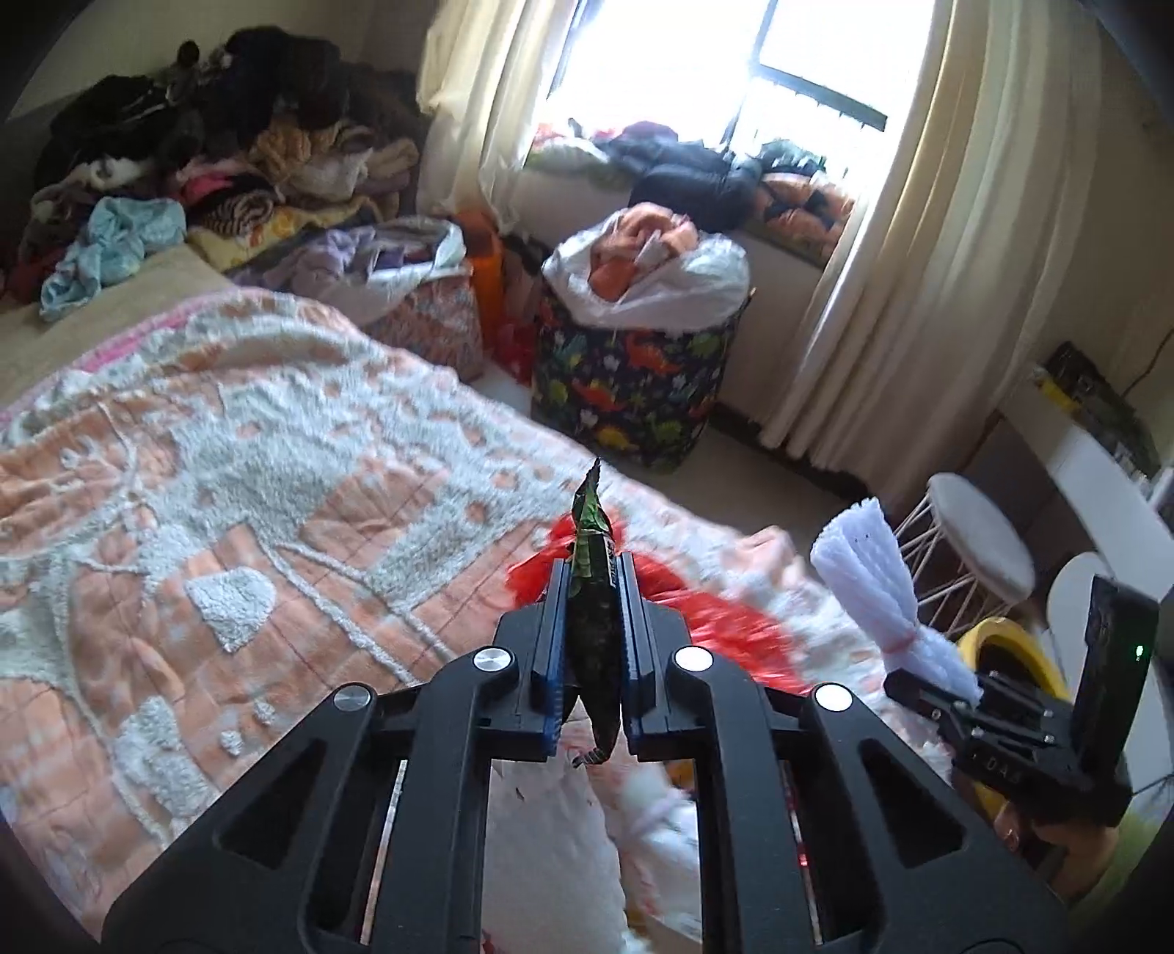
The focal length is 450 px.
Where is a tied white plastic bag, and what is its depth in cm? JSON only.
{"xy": [858, 561], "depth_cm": 19.7}
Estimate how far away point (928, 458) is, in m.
1.06
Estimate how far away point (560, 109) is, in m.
1.49
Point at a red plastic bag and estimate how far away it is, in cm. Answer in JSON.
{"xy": [735, 630], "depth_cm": 18.4}
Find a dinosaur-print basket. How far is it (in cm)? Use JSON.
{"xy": [633, 395], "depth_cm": 108.1}
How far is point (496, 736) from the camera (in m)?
0.06
